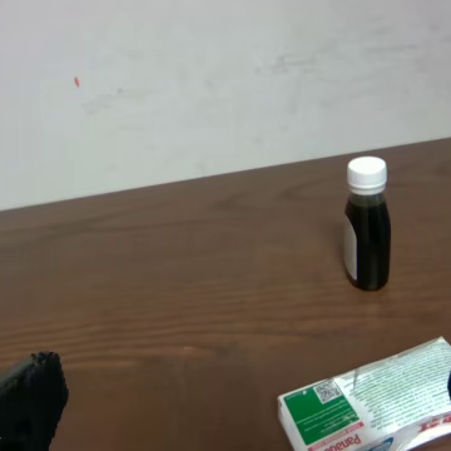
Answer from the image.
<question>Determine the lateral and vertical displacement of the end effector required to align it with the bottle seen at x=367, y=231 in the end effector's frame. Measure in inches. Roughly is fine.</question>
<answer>right by 4, down by 3</answer>
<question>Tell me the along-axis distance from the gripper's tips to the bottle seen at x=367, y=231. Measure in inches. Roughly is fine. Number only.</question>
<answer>9</answer>
